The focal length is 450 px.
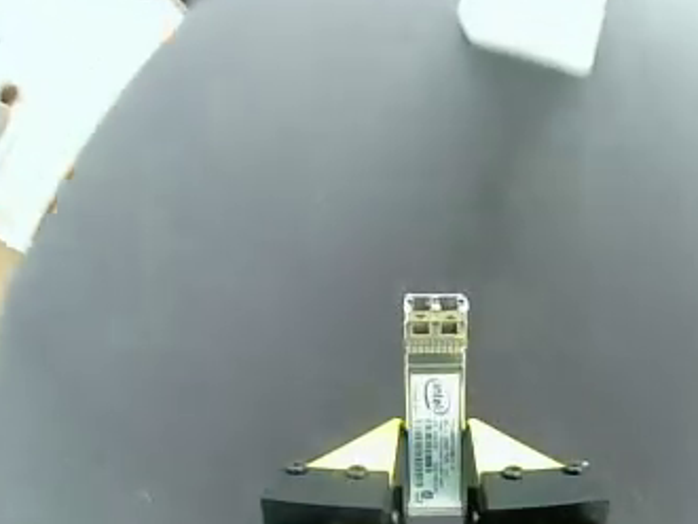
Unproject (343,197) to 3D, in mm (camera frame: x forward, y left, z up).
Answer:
(219, 3, 32)

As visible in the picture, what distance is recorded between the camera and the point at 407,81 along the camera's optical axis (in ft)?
0.775

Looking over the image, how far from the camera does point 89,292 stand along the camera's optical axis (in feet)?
0.776

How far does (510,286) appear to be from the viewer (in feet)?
0.609

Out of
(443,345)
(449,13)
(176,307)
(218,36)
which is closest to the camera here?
(443,345)

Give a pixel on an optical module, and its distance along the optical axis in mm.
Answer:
(436, 387), 103 mm

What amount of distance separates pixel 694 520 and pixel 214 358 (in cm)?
23.7

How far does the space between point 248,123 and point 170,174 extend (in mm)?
56

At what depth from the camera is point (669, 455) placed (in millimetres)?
142

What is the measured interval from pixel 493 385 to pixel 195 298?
0.149 metres

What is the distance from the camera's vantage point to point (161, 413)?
0.661ft

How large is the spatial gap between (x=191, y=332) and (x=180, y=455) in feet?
0.200

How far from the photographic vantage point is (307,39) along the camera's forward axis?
26.6cm

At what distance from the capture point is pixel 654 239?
0.575 ft

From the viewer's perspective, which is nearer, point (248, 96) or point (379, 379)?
point (379, 379)

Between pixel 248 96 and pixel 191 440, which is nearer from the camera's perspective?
pixel 191 440

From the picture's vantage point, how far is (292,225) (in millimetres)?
220

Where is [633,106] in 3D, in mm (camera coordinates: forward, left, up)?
(201, -156, 89)
